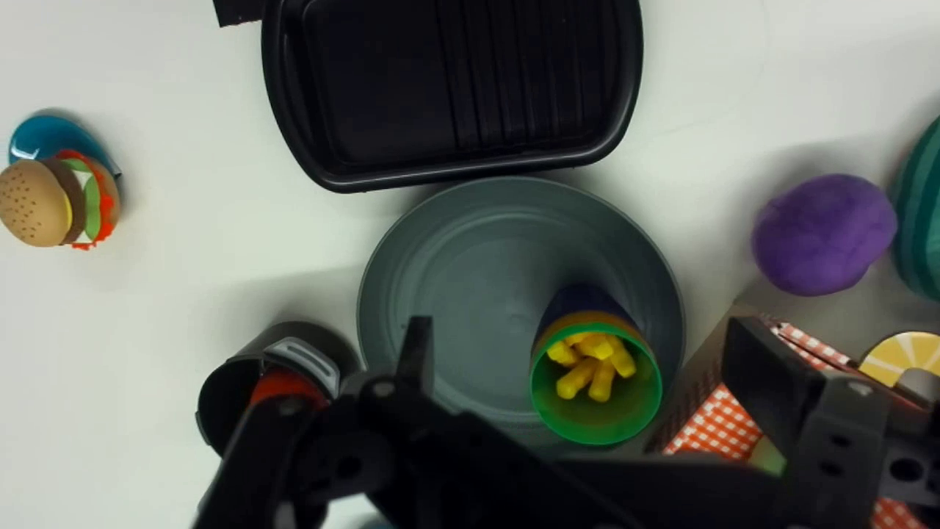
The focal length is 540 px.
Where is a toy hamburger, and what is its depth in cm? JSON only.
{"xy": [60, 200], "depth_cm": 40.0}
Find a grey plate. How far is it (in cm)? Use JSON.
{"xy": [510, 237], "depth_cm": 41.5}
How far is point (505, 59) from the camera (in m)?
0.376
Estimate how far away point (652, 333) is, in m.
0.412
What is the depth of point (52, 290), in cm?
50.5
